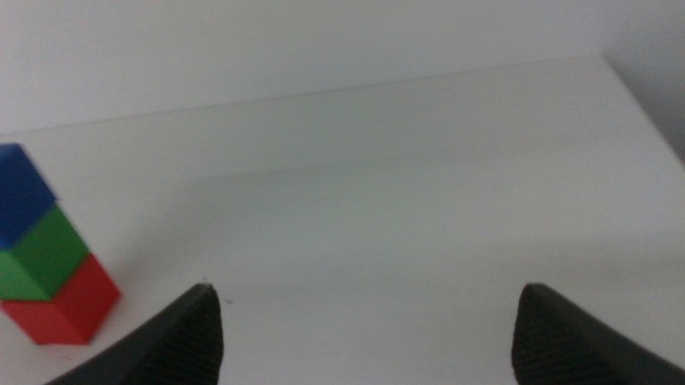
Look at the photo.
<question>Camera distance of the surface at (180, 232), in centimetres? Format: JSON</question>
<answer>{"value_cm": 43.9}</answer>
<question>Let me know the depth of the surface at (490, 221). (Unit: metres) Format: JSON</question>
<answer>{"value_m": 0.387}</answer>
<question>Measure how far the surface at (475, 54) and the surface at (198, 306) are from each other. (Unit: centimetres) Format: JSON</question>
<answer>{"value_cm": 54.9}</answer>
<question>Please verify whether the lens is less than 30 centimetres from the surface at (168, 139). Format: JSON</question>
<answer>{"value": false}</answer>
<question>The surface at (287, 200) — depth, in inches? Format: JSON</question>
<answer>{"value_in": 17.8}</answer>
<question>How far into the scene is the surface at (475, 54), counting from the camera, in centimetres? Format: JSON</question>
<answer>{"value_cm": 58.1}</answer>
